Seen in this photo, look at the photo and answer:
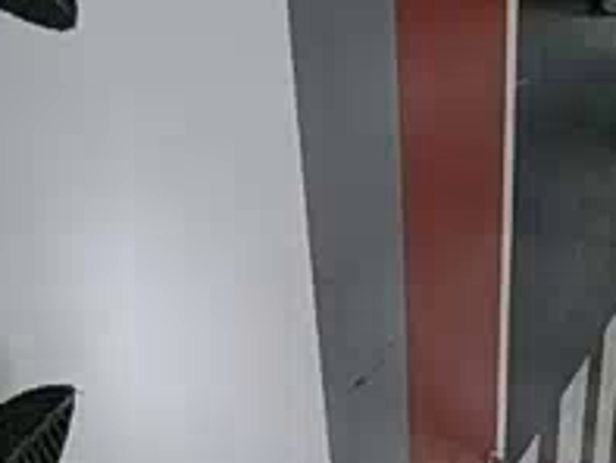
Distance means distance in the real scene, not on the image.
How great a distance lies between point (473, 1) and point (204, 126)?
236.6 cm

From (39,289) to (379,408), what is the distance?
2.195 m

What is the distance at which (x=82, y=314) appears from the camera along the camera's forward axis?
1.208ft

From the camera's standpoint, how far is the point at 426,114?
7.789 ft

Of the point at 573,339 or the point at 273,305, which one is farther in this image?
the point at 573,339

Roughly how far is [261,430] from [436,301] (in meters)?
2.239

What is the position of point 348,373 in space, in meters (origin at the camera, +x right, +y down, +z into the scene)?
(0.135, 0.458, 2.206)

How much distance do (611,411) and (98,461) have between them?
5.908m

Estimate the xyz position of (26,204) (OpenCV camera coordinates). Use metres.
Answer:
(-0.134, -0.013, 0.332)

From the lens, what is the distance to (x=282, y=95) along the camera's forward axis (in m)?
0.455

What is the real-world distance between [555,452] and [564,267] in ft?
4.283

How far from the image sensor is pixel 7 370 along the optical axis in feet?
1.119

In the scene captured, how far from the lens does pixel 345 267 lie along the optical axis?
6.934 feet

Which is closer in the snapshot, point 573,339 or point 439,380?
point 439,380

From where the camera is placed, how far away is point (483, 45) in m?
2.631

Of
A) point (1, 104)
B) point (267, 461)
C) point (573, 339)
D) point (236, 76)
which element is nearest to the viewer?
point (1, 104)

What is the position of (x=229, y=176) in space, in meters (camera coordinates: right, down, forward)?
(-0.049, -0.035, 0.433)

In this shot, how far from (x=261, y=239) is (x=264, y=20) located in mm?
145

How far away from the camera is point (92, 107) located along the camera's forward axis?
0.349 m

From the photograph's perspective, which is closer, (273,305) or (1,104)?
(1,104)

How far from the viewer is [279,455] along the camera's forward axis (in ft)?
1.735

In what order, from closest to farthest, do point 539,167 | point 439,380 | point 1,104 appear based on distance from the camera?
point 1,104, point 439,380, point 539,167

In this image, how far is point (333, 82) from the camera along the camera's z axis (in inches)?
74.81
